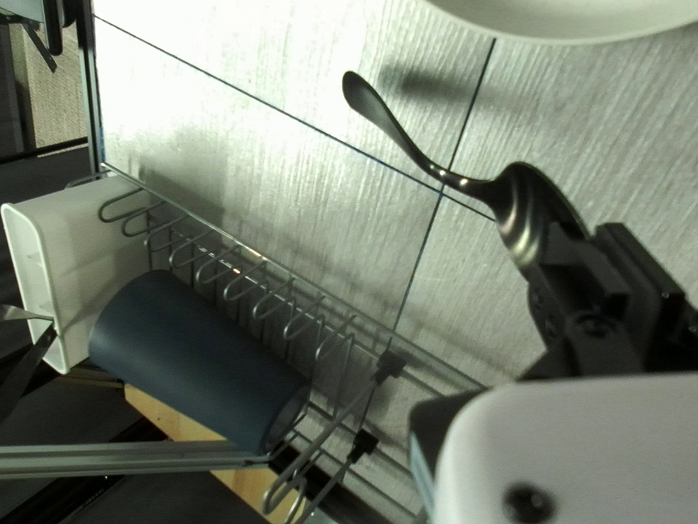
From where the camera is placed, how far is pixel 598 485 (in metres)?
0.067

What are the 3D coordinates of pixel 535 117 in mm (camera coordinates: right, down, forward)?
(88, -68, 242)

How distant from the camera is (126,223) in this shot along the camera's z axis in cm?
41.9

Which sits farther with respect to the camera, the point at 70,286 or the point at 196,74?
the point at 70,286

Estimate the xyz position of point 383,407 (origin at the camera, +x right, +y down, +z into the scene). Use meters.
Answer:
(0.026, 0.110, 0.395)

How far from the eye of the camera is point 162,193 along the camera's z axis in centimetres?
44.1

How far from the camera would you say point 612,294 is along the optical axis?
0.118 meters

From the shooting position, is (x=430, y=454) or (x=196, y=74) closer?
(x=430, y=454)

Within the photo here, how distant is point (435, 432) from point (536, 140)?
190 mm

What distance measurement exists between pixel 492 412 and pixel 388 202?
0.241 meters

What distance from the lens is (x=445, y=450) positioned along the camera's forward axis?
7.8 centimetres

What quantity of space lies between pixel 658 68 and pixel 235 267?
1.009 ft

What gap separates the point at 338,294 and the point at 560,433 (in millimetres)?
300

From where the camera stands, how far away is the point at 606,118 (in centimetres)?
22.5

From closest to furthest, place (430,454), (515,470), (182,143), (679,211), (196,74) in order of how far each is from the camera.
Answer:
(515,470)
(430,454)
(679,211)
(196,74)
(182,143)

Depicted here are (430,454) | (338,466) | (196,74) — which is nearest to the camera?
(430,454)

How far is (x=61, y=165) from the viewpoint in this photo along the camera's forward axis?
56.97 inches

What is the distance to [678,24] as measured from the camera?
6.90 inches

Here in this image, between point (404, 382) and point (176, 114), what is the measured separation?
255 mm

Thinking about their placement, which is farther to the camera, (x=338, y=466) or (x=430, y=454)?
(x=338, y=466)

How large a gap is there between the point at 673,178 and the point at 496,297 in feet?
0.364

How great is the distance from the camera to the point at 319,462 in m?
0.478

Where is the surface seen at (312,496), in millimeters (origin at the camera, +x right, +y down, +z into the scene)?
(-32, 213, 477)
